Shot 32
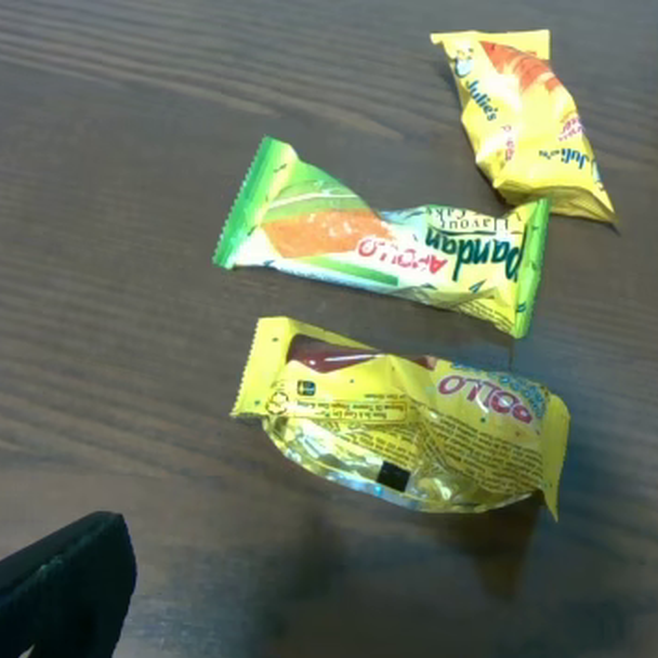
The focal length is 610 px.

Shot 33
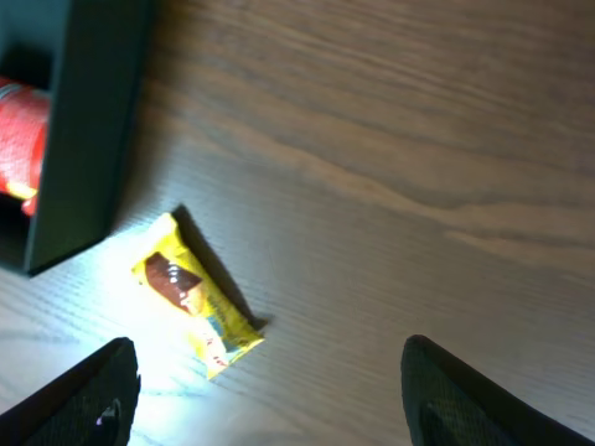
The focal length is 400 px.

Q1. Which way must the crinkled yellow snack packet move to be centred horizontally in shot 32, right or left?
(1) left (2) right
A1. 1

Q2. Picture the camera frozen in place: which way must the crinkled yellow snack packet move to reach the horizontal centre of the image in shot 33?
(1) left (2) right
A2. 2

